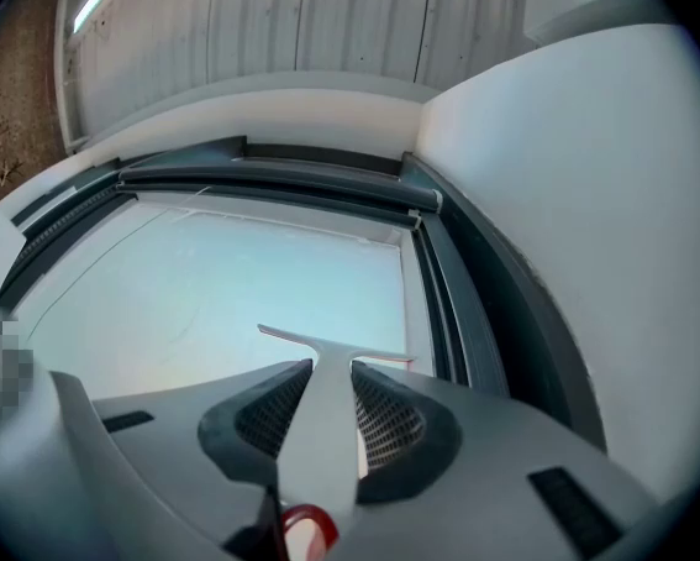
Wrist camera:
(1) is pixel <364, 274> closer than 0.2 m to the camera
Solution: nope
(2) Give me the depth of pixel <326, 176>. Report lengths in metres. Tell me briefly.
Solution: The camera is 0.262 m from pixel <326, 176>.
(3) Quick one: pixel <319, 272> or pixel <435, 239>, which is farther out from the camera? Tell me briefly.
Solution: Pixel <319, 272>.
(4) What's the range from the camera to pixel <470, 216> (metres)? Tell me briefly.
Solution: 0.211 m or so.
